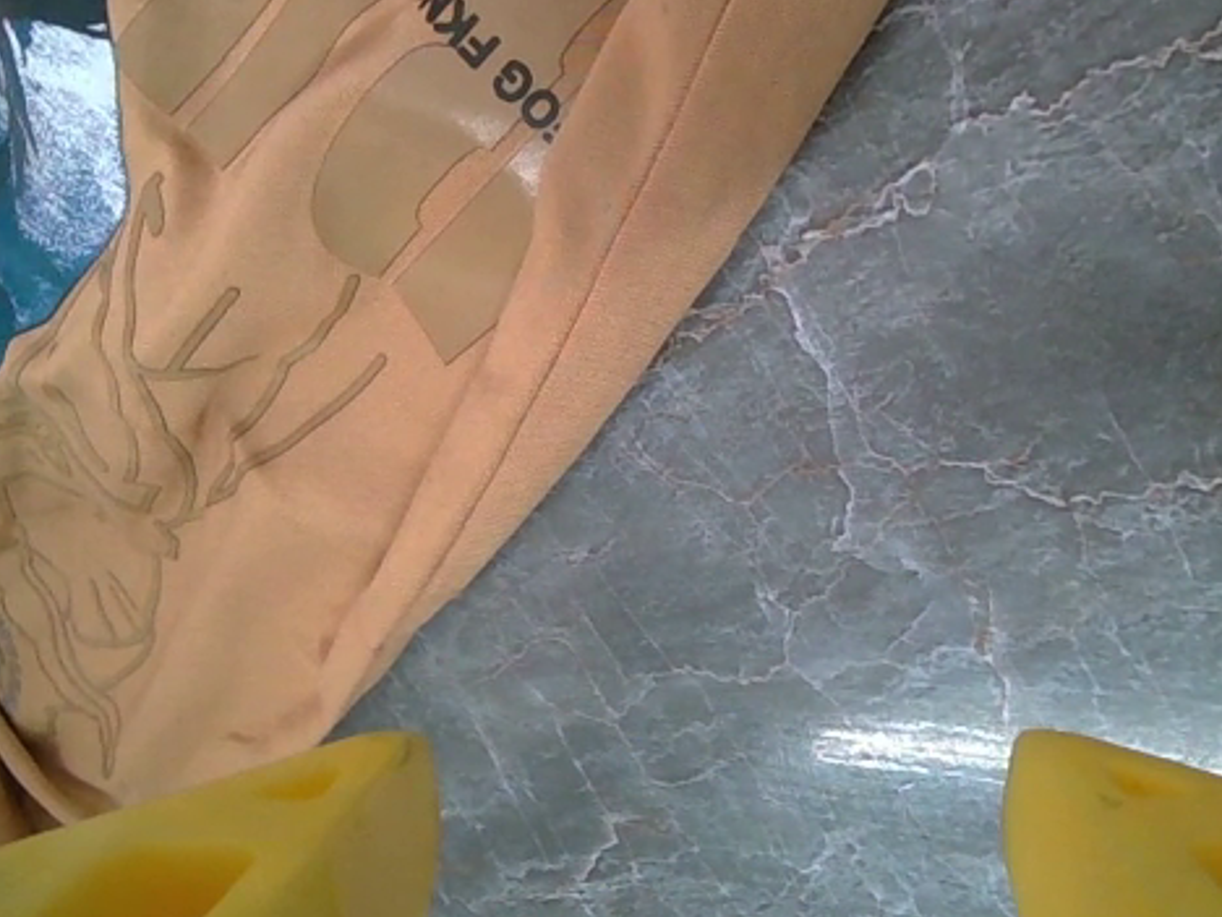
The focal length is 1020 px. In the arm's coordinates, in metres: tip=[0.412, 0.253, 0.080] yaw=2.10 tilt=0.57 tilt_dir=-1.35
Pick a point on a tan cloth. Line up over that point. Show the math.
Tan cloth: at (419, 231)
Going straight down, the gripper lands at: (940, 545)
Offset right in the picture: about -0.087 m
Offset up in the picture: about 0.039 m
Picture right, in the arm's axes = (cos(yaw), sin(yaw)) = (cos(2.10), sin(2.10)) = (-0.505, 0.863)
Picture up, in the arm's axes = (-sin(yaw), cos(yaw)) = (-0.863, -0.505)
Move = offset right * picture right + offset up * picture up = -0.087 * (-0.505, 0.863) + 0.039 * (-0.863, -0.505) = (0.010, -0.095) m
Goal = tip + move = (0.412, 0.253) + (0.010, -0.095) = (0.422, 0.158) m
Length of the move = sqrt(0.010^2 + (-0.095)^2) = 0.096 m
Lined up already (within 0.02 m)? 0.096 >= 0.02, so no
